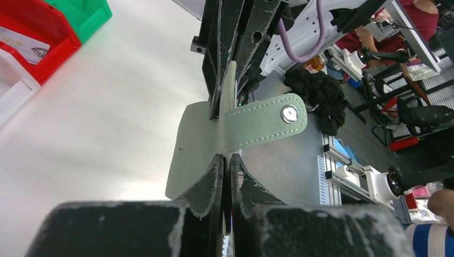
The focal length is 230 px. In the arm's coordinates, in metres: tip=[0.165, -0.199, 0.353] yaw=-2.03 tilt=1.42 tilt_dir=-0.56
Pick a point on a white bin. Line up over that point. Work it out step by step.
White bin: pixel (19, 85)
Where the gripper would land: (227, 158)
Gap right in the image ≈ -0.197 m
Gap up in the image ≈ 0.179 m
Image right, in the arm's axes = (cos(yaw), sin(yaw)) = (cos(-2.03), sin(-2.03)) = (-0.443, -0.896)
Image up, in the arm's axes = (-sin(yaw), cos(yaw)) = (0.896, -0.443)
Move = gap right × image right + gap up × image up = -0.197 × (-0.443, -0.896) + 0.179 × (0.896, -0.443) = (0.248, 0.097) m
Target = tip + move = (0.165, -0.199) + (0.248, 0.097) = (0.413, -0.102) m
Length of the move = √(0.248² + 0.097²) = 0.266 m
Lined up before the move (within 0.02 m)? 0.266 ≥ 0.02, so no
